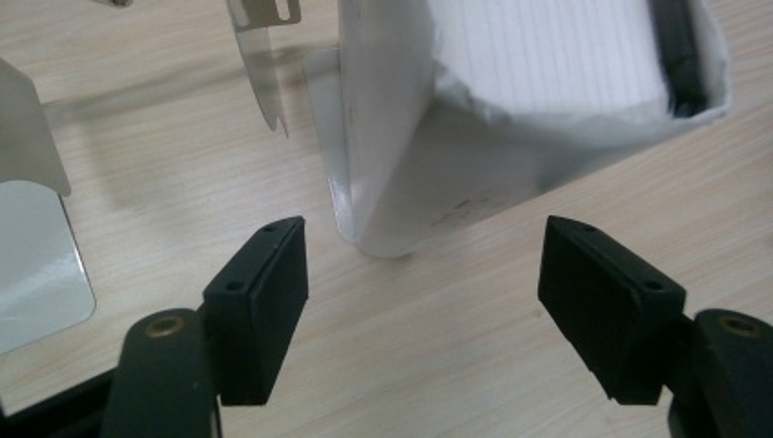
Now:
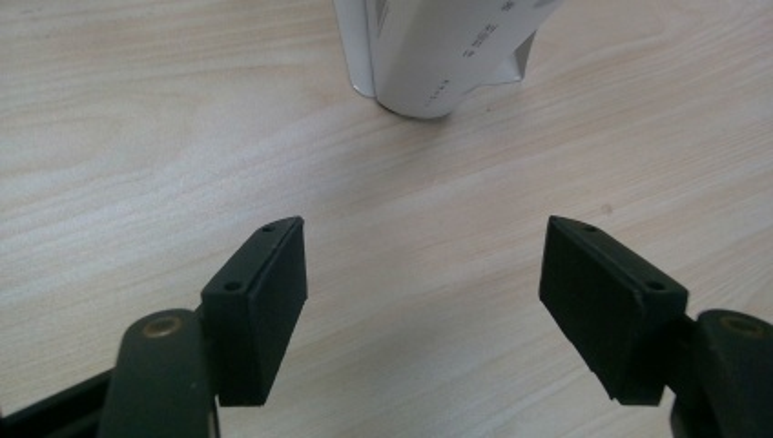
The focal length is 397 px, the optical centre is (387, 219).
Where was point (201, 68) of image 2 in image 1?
[239, 234]
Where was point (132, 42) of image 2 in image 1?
[196, 221]
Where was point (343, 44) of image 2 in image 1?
[334, 207]
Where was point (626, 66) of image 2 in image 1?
[554, 198]
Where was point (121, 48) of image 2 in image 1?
[189, 226]
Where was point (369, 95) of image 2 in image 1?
[351, 241]
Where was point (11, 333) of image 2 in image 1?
hidden
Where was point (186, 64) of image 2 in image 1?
[230, 232]
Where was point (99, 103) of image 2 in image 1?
[177, 264]
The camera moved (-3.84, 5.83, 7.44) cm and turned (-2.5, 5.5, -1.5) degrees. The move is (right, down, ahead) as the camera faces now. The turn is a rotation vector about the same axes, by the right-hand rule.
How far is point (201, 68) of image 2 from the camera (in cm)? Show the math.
Match in image 1: (239, 234)
Lens distortion: small
Without the rotation = (239, 234) rotated by (2.5, -5.5, 1.5) degrees = (194, 212)
Disparity in y = 212 - 68 = 144 px
Pixels from centre = 212 - 219 = -7 px
Depth = (focal length * move down - pixels from centre * move ahead) / disparity = (397 * 5.83 - (-7) * 7.44) / 144 = (2314.51 - (-52.08)) / 144 = 2366.59 / 144 = 16.4 cm
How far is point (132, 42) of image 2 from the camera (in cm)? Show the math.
Match in image 1: (196, 221)
Lens distortion: small
Without the rotation = (196, 221) rotated by (2.5, -5.5, 1.5) degrees = (147, 198)
Disparity in y = 198 - 42 = 156 px
Pixels from centre = 198 - 219 = -21 px
Depth = (focal length * move down - pixels from centre * move ahead) / disparity = (397 * 5.83 - (-21) * 7.44) / 156 = (2314.51 - (-156.24)) / 156 = 2470.75 / 156 = 15.8 cm
